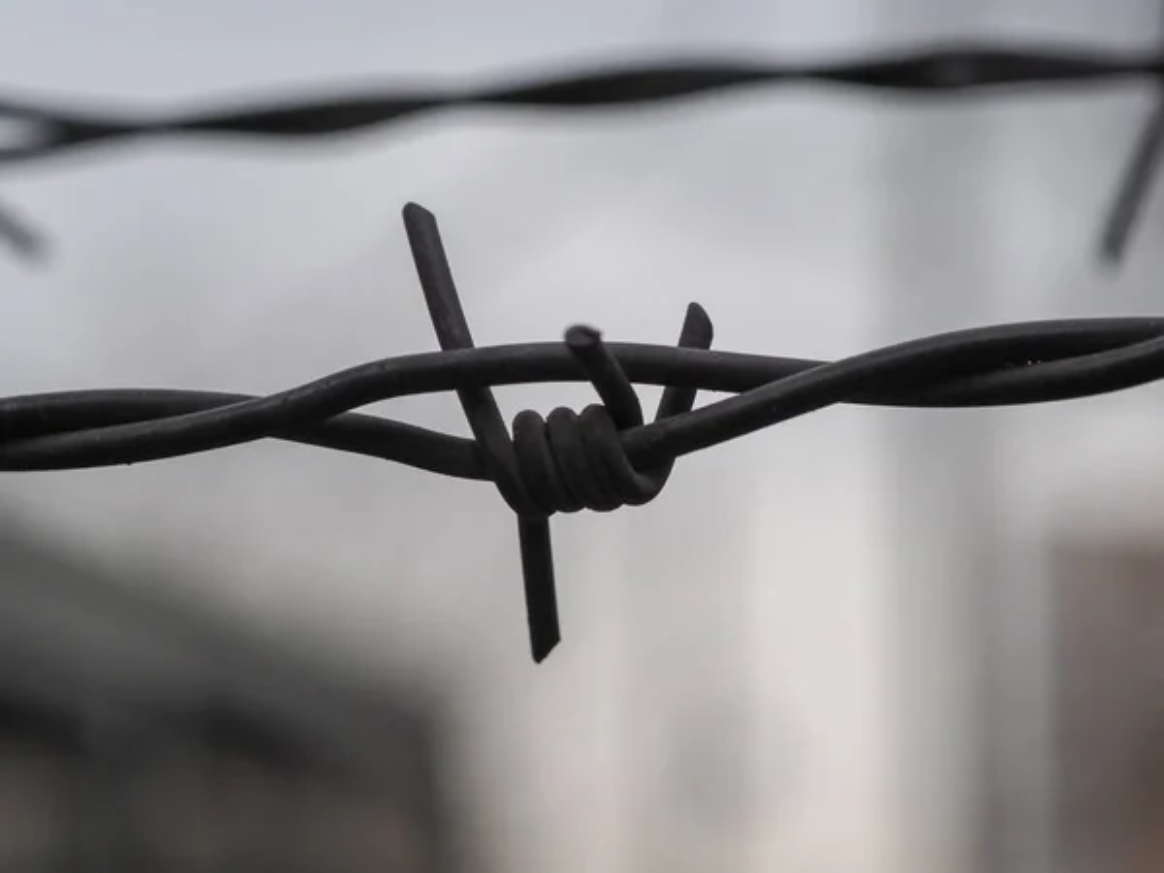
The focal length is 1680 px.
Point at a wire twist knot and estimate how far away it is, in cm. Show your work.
Position in the image: (559, 437)
Edges: (416, 204), (559, 639)
Size in pixels = sqrt((559 - 416)^2 + (639 - 204)^2) = 458 px
Physical size ≈ 3.3 cm
Depth = focal length * physical size / size in pixels = 1680 * 3.3 / 458 = 12.1 cm
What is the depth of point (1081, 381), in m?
0.118
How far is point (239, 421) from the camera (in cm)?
12.6
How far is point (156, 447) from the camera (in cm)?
12.7
